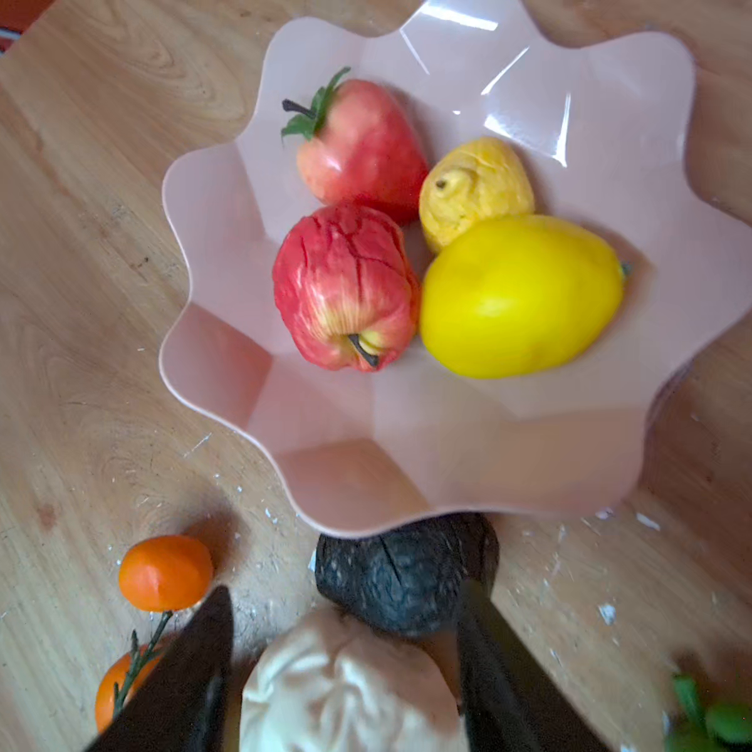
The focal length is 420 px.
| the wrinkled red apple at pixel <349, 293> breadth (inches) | 2.4 |
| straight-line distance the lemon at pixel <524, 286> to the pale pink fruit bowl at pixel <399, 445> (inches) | 3.4 |
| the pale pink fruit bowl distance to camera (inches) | 7.8 |
